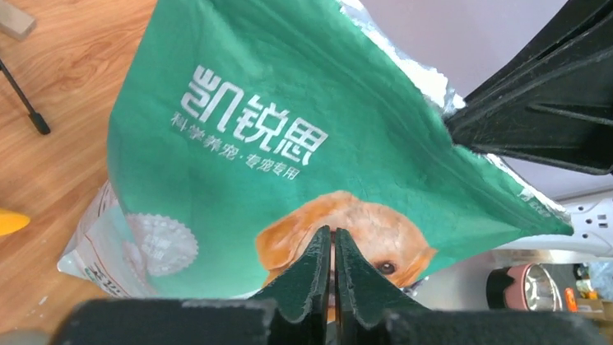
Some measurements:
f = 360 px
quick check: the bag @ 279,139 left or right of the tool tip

left

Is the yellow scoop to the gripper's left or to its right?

left

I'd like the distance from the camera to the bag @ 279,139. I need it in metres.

0.145 m

